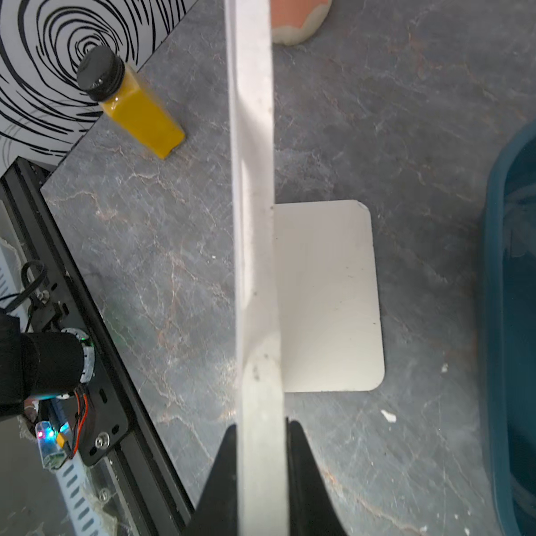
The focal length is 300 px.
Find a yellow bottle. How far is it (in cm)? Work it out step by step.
Position in the image: (108, 81)
Edge pixels: (113, 119), (144, 87)
Apparent size = √((144 − 113)² + (119 − 87)²) = 45 px
Real size ≈ 4.1 cm
Depth = focal length × real size / apparent size = 300 × 4.1 / 45 = 27.3 cm
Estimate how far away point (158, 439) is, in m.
0.298
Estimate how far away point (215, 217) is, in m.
0.318
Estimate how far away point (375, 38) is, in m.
0.292
